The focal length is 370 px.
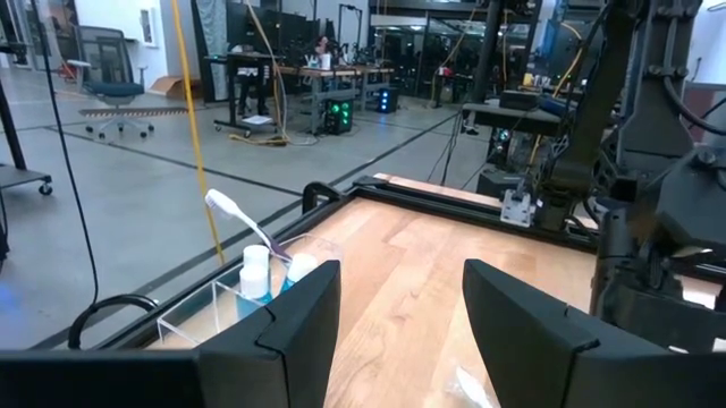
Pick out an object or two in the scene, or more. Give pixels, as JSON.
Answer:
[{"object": "white toothbrush", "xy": [235, 211]}]

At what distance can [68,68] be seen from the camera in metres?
4.54

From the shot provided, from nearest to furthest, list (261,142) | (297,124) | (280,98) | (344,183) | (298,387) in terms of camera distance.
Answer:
(298,387) < (344,183) < (261,142) < (280,98) < (297,124)

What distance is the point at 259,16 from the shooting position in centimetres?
421.2

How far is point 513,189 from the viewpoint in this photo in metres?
0.80

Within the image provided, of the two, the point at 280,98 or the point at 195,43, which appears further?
the point at 195,43

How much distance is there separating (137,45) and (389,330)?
6278 mm

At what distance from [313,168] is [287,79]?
2.06 metres

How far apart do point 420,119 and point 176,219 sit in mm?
4139

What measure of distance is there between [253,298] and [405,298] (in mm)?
194

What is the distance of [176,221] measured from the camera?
2.36 metres

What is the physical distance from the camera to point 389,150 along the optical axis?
14.587 feet

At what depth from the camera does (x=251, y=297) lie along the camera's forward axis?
0.34m

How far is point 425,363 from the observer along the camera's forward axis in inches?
14.18

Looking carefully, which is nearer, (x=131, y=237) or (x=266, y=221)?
(x=131, y=237)

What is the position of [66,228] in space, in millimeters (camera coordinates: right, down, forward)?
(-1776, 122, 2153)

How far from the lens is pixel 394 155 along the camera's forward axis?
424.4 cm

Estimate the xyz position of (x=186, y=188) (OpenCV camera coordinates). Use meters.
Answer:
(-1.404, -0.149, 2.861)
